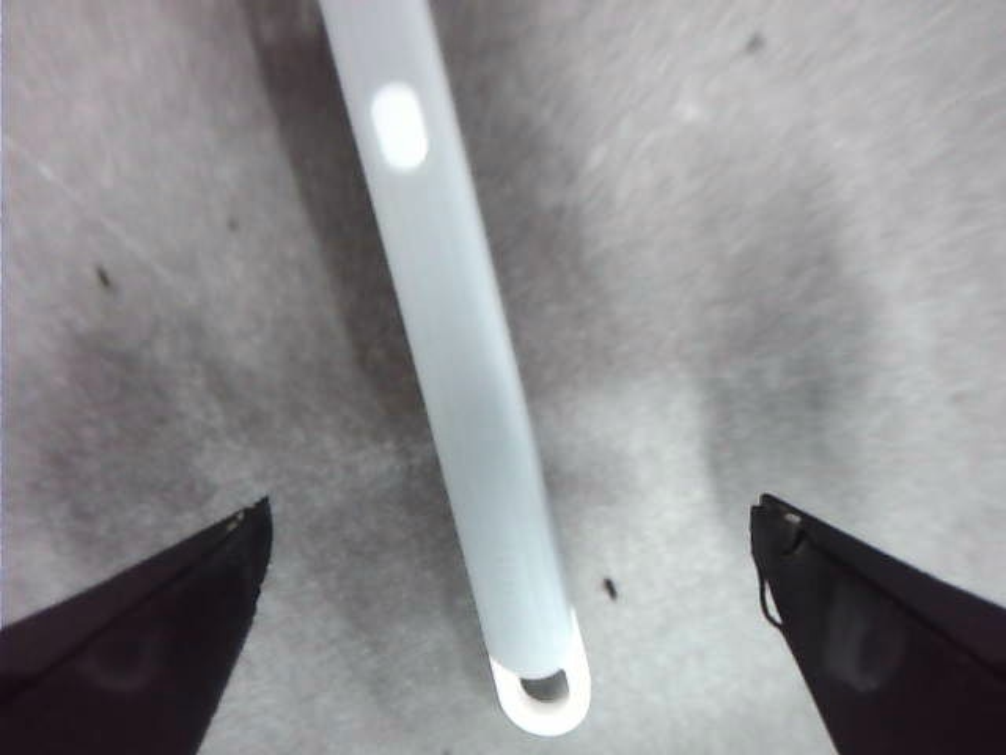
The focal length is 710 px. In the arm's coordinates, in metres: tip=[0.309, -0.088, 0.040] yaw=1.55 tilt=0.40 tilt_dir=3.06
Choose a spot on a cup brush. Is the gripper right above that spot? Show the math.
Cup brush: pixel (455, 360)
Where the gripper would land: (516, 526)
Offset right in the image ≈ -0.013 m
Offset up in the image ≈ 0.034 m
Image right, in the arm's axes = (cos(yaw), sin(yaw)) = (cos(1.55), sin(1.55)) = (0.021, 1.000)
Image up, in the arm's axes = (-sin(yaw), cos(yaw)) = (-1.000, 0.021)
Move = offset right · image right + offset up · image up = -0.013 · (0.021, 1.000) + 0.034 · (-1.000, 0.021) = (-0.034, -0.012) m
Target = tip + move = (0.309, -0.088) + (-0.034, -0.012) = (0.275, -0.100) m
Distance to move = √((-0.034)² + (-0.012)²) = 0.036 m
Lined up (within 0.02 m)? 0.036 ≥ 0.02, so no
